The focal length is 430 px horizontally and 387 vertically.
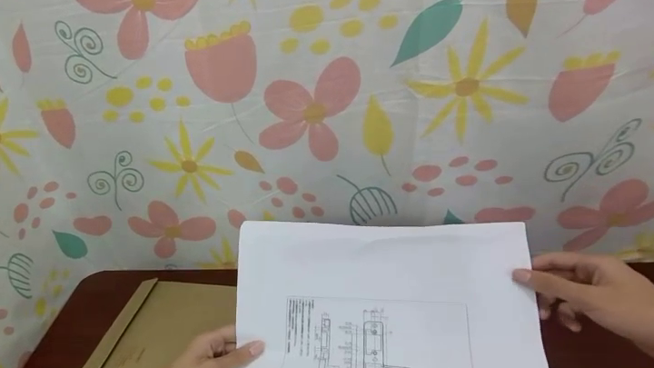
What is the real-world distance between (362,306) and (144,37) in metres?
0.43

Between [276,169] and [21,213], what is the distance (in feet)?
1.29

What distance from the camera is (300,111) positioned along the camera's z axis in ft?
1.85

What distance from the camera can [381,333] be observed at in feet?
1.47

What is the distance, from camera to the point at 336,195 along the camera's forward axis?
0.66 meters

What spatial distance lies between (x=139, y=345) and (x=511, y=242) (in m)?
0.51

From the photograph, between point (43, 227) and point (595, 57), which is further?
point (43, 227)

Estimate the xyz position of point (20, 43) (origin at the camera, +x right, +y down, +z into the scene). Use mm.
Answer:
(-376, -195, 494)

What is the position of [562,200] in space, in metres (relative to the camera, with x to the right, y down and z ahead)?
(0.298, 0.028, 0.627)

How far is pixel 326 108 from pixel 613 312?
0.36 m

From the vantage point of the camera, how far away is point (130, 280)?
2.520 ft

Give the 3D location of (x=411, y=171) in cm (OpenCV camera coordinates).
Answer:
(10.9, -1.6, 60.9)

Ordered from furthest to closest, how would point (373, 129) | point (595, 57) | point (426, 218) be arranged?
1. point (426, 218)
2. point (373, 129)
3. point (595, 57)

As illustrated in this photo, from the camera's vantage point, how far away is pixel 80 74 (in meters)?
0.52

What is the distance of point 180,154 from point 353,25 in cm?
28.3

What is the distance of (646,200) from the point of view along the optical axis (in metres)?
0.65

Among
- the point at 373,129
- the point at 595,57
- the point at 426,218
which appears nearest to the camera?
the point at 595,57

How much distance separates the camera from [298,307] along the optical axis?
0.46m

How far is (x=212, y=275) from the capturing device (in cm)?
76.9

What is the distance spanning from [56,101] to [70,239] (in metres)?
0.28

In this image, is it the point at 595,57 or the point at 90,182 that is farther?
the point at 90,182

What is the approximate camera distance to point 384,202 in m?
0.67
